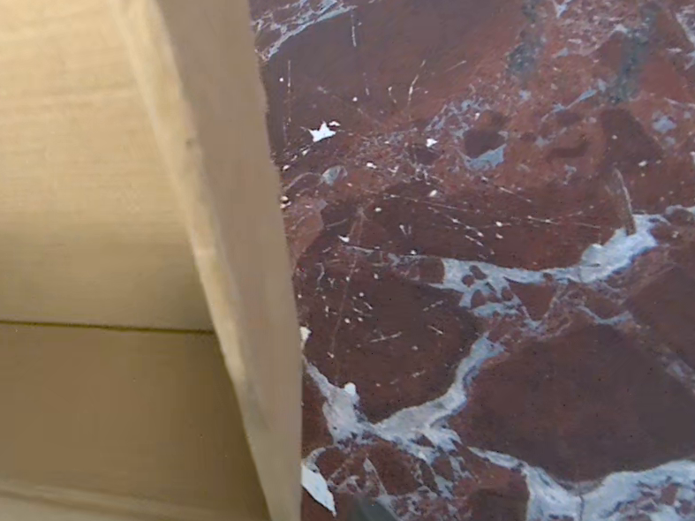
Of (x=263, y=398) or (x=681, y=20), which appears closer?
(x=263, y=398)

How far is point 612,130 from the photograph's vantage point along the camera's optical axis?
32.3 cm

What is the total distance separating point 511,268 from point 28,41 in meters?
0.246

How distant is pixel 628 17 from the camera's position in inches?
13.22

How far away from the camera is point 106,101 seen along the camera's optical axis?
116mm

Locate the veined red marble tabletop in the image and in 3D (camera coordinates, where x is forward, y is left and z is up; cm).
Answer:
(638, 200), at (31.6, -11.7, 2.7)

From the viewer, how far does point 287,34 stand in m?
0.337

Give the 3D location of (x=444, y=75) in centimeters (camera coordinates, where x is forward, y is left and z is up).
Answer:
(33.1, -4.5, 8.9)

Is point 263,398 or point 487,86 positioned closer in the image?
point 263,398

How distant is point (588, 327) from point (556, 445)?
48 millimetres

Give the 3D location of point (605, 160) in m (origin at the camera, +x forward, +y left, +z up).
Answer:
(0.320, -0.107, 0.045)

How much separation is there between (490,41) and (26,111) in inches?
10.49

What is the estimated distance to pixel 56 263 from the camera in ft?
0.506

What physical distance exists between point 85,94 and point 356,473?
218mm

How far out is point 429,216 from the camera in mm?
315

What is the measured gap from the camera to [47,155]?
0.127m

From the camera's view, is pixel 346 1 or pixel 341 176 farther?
pixel 346 1

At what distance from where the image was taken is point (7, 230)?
145mm
